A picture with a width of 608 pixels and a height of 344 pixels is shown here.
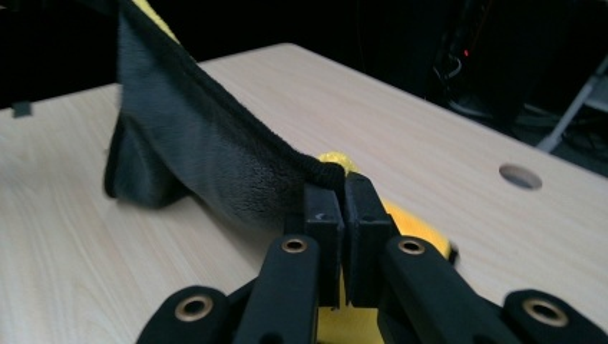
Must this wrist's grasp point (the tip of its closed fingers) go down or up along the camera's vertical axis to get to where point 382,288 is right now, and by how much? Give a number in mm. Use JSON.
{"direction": "down", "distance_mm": 22}

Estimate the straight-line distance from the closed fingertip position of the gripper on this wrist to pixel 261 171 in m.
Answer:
0.038

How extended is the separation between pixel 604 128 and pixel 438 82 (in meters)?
1.003

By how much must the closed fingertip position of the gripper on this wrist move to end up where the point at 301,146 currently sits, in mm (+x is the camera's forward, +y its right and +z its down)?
(301, -11, -39)

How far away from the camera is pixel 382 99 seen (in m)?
0.536

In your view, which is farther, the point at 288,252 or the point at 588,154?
the point at 588,154

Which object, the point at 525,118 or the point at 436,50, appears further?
the point at 525,118

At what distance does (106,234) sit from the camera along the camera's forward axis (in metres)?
0.290

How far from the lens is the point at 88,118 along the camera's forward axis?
440 mm

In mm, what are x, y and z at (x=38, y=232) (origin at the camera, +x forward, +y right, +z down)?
(286, -246, 57)

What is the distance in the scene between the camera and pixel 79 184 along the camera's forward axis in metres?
0.338

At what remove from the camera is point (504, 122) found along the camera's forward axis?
1612 mm

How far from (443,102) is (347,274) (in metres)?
2.014

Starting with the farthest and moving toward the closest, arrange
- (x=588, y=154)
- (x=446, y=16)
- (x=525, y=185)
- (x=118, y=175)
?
1. (x=588, y=154)
2. (x=446, y=16)
3. (x=525, y=185)
4. (x=118, y=175)

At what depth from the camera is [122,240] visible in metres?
0.286

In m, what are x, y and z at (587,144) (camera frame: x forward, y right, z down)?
(1.770, 1.622, -0.158)

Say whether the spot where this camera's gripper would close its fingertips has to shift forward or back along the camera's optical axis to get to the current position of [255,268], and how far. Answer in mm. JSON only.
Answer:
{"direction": "forward", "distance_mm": 159}

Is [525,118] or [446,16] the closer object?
[446,16]

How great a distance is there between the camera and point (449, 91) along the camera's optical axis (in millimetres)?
1823

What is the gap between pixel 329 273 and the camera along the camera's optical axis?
0.077 metres

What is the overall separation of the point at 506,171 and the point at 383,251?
0.412 metres

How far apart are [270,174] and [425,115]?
43.4 centimetres

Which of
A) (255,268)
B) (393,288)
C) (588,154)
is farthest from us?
(588,154)

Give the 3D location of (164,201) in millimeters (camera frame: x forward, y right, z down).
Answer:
(324, -145, 31)

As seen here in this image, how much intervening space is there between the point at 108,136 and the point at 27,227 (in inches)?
6.05

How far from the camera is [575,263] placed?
0.294 m

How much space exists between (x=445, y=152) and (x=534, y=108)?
6.699ft
